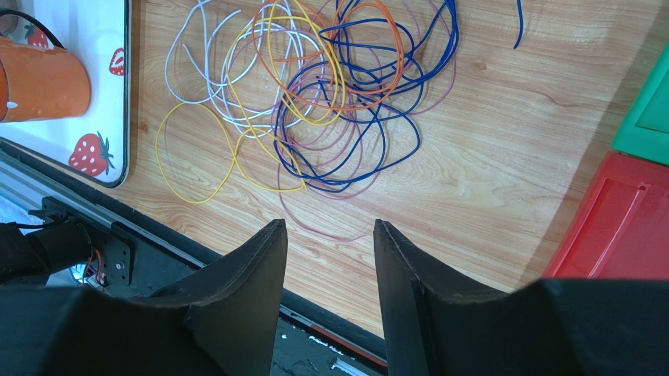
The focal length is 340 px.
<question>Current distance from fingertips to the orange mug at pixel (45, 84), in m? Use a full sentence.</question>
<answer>The distance separating the orange mug at pixel (45, 84) from the fingertips is 0.417 m.</answer>
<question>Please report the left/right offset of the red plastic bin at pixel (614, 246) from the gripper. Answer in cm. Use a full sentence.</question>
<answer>With respect to the gripper tips, the lateral displacement of the red plastic bin at pixel (614, 246) is 17.3 cm right.</answer>
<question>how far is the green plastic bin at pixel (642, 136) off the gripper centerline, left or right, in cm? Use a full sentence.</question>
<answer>The TCP must translate sideways to align with the green plastic bin at pixel (642, 136), by 17.6 cm right.</answer>
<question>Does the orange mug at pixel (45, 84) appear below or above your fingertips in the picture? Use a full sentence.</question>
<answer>The orange mug at pixel (45, 84) appears above the fingertips in the picture.</answer>
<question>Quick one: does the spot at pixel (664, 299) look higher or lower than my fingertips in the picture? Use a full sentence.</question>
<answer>In the picture, the spot at pixel (664, 299) appears lower than the fingertips.</answer>
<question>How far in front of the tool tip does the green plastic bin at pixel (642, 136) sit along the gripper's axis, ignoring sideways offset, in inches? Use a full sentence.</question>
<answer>To be level with the green plastic bin at pixel (642, 136), the gripper must still advance 2.4 in.</answer>
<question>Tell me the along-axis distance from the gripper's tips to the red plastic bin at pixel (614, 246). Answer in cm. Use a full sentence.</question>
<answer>The forward offset of the red plastic bin at pixel (614, 246) from the gripper's fingertips along the approach axis is 1.9 cm.</answer>
